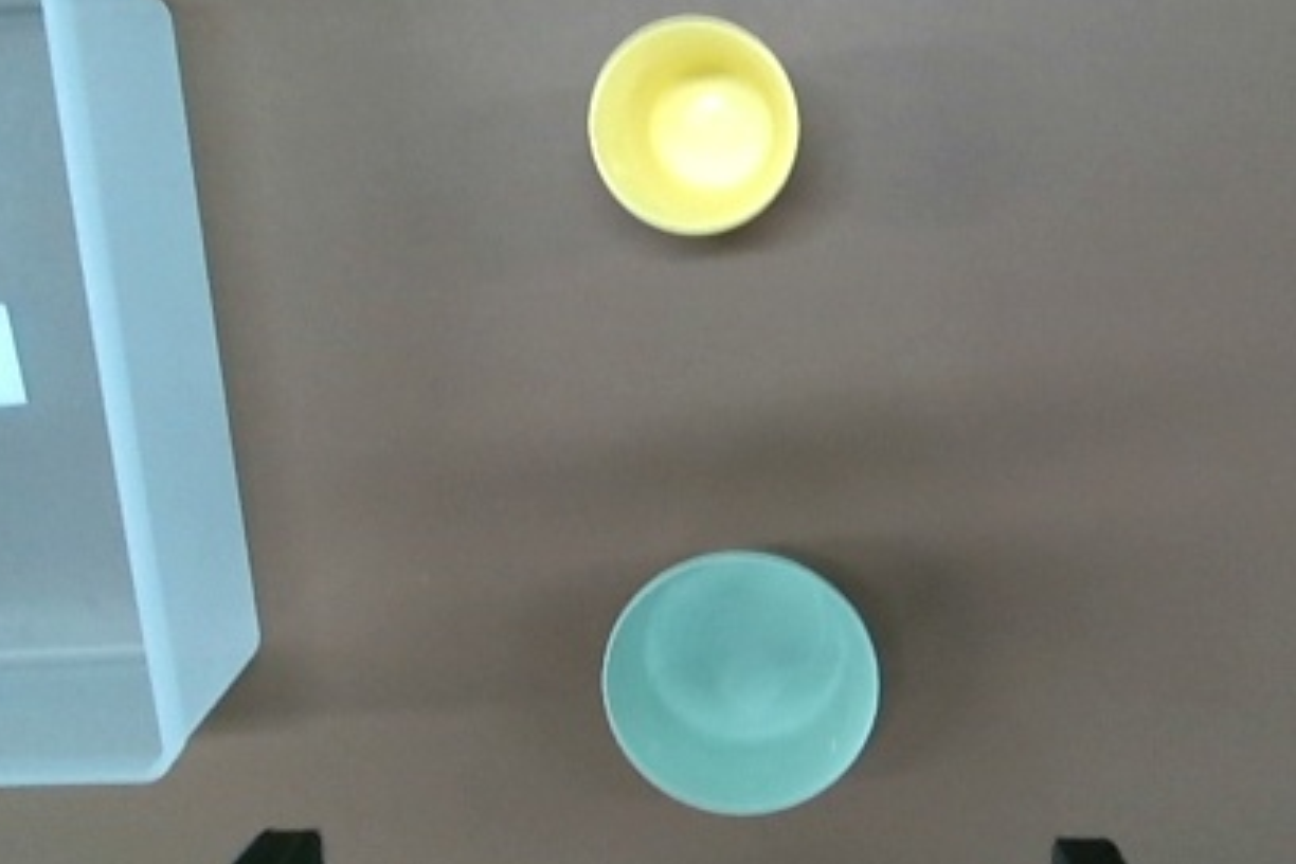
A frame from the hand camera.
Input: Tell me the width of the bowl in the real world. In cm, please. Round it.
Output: 13 centimeters
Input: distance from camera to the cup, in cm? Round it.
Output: 52 centimeters
